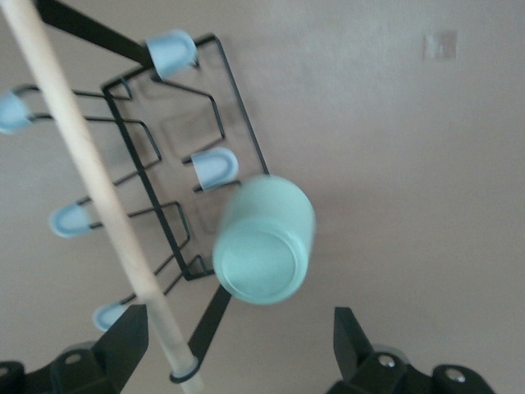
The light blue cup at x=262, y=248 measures 54 mm across.
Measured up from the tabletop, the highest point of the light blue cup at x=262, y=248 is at 162 mm.
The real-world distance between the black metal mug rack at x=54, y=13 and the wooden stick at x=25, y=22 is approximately 19 mm.
